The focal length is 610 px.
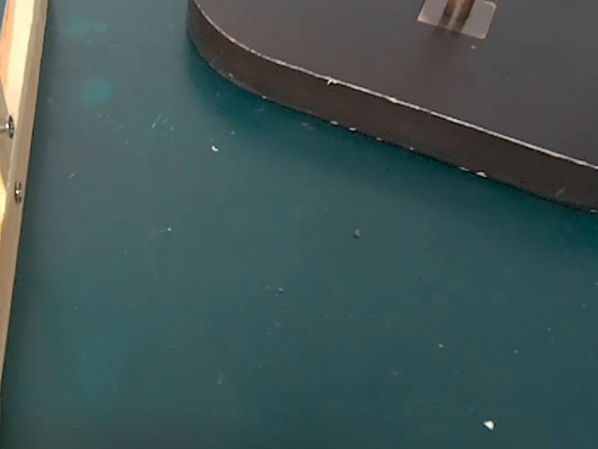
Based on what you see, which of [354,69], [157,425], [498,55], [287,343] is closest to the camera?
[157,425]

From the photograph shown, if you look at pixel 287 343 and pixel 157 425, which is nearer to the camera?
pixel 157 425

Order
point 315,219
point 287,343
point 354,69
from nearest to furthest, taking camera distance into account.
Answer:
point 287,343 → point 315,219 → point 354,69

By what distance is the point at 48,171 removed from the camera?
0.708 ft

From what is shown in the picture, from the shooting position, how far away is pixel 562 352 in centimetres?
21.9

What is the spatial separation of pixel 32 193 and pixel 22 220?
13 millimetres

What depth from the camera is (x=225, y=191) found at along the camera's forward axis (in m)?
0.229

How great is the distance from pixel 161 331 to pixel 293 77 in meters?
0.111

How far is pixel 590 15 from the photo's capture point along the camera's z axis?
302 mm

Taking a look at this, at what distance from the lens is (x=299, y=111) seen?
0.263 m

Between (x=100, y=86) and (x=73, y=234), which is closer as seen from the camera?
(x=73, y=234)

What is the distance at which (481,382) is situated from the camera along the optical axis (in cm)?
20.5

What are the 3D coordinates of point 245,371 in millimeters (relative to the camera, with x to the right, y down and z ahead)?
(-17, 41, 187)

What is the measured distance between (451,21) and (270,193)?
0.103 meters

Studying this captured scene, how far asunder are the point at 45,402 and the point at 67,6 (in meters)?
0.193

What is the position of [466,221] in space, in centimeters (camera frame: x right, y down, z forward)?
(5.3, 0.0, 24.5)

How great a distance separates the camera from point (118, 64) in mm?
261

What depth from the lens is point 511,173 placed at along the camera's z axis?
0.250 metres

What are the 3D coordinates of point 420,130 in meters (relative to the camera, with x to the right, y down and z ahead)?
(0.040, -0.031, 0.250)

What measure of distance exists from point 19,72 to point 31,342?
0.095 meters

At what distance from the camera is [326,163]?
249mm

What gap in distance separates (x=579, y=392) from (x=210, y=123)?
145 mm

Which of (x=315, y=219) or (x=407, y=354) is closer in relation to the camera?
(x=407, y=354)
